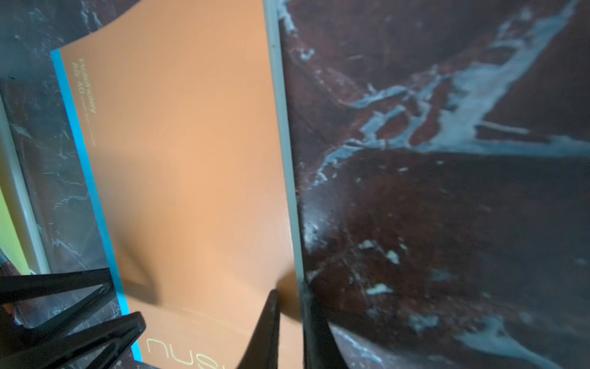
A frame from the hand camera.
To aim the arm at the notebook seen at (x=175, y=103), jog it 6 cm left and 7 cm up.
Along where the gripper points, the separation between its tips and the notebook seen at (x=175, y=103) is 4 cm.
